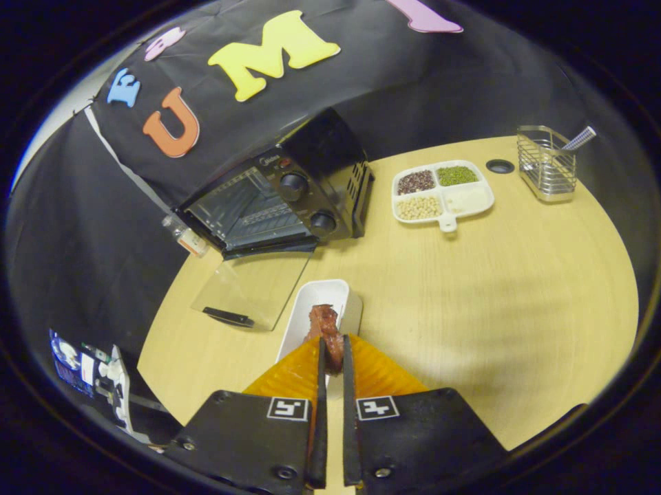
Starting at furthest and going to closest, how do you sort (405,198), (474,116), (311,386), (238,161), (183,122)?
(183,122), (474,116), (405,198), (238,161), (311,386)

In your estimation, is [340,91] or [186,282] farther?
[186,282]

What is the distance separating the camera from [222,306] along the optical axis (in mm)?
406

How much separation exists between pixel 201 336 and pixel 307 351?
0.392 metres

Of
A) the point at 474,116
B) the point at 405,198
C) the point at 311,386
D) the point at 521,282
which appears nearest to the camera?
the point at 311,386

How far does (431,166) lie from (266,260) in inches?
15.29

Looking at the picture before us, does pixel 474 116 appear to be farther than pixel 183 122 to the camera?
No

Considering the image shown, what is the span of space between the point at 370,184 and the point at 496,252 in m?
0.309

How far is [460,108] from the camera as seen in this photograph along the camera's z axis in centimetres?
38.6

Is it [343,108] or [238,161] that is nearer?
[238,161]

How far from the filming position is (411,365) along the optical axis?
183mm

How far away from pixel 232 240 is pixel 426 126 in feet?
1.972

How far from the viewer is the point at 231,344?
319 mm

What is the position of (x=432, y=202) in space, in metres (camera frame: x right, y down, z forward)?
(0.155, -0.079, 0.306)

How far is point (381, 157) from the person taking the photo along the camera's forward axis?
0.579 metres

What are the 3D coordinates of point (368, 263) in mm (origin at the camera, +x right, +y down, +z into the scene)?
(53, 26, 308)

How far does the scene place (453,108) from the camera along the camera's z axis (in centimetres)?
39.6

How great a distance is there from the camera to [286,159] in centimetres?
23.5

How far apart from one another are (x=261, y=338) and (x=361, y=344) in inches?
9.13

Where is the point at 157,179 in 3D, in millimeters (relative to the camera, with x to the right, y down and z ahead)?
(-839, -383, 766)

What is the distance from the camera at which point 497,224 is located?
238mm

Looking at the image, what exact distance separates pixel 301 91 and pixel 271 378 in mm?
677

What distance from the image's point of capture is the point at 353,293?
0.236 m
